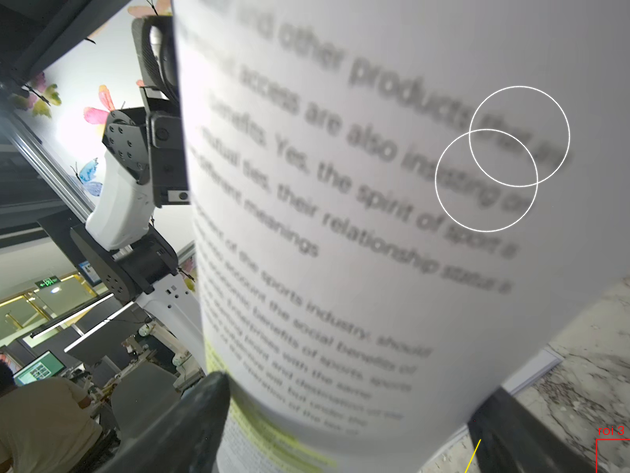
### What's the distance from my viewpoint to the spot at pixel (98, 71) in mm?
735 mm

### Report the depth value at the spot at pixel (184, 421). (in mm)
75 mm

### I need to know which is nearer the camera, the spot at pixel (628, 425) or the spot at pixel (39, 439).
the spot at pixel (628, 425)

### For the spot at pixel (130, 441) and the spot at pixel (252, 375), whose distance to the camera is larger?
the spot at pixel (130, 441)

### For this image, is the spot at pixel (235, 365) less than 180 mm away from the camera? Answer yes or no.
yes

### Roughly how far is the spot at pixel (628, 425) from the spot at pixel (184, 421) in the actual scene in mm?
338 mm

